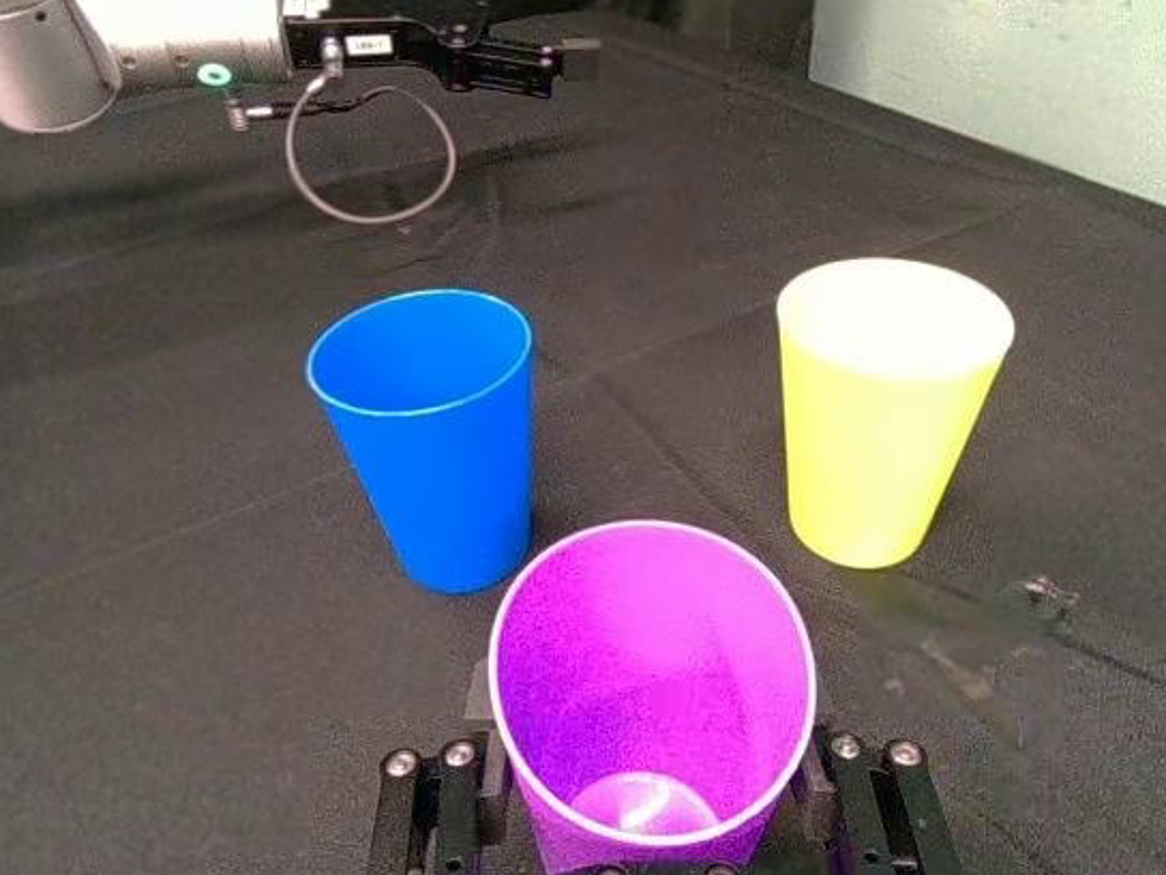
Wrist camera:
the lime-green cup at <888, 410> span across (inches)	2
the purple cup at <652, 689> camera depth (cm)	19
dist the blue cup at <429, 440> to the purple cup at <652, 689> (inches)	3
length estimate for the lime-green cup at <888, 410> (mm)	95
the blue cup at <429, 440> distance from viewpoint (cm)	22
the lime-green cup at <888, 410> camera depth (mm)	218
